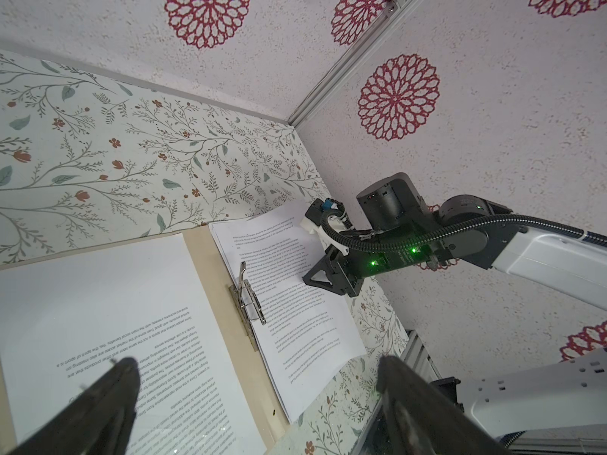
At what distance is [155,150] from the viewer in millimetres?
406

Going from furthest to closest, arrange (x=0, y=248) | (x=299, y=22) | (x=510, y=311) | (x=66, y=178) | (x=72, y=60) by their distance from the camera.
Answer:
(x=510, y=311)
(x=299, y=22)
(x=72, y=60)
(x=66, y=178)
(x=0, y=248)

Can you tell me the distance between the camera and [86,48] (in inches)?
15.23

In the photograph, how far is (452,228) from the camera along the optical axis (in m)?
0.339

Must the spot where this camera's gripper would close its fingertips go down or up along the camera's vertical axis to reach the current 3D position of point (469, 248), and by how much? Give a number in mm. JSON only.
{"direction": "up", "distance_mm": 27}

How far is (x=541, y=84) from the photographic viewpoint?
620mm

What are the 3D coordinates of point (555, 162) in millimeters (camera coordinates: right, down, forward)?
(518, -128, 627)

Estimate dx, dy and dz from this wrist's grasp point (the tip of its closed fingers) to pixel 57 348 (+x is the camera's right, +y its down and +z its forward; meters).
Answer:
(-0.225, 0.062, 0.122)

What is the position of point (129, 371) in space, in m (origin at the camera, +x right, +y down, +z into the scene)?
(-0.057, 0.044, 0.075)

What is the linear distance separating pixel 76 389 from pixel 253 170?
475 millimetres

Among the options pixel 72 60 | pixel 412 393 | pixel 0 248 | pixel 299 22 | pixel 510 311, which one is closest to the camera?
pixel 412 393

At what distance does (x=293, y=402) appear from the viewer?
390 millimetres

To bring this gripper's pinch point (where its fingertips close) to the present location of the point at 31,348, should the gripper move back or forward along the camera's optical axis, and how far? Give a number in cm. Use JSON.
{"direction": "forward", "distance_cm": 10.8}

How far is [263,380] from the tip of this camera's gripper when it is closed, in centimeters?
31.9

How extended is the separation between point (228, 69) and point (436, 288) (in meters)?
0.773

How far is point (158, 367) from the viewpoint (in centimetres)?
27.4

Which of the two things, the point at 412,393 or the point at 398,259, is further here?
the point at 398,259

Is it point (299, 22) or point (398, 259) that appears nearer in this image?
point (398, 259)

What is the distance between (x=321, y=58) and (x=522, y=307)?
78.1 centimetres

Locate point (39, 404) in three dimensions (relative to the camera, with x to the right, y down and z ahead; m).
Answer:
(-0.234, 0.148, 0.192)

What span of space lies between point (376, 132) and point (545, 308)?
1.837 ft

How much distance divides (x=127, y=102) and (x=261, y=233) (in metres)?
0.329

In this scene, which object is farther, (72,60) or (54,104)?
(72,60)

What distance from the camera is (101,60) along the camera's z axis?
16.31 inches

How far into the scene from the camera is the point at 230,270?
16.09 inches

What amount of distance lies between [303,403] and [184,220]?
12.96 inches

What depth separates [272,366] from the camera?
39.0 cm
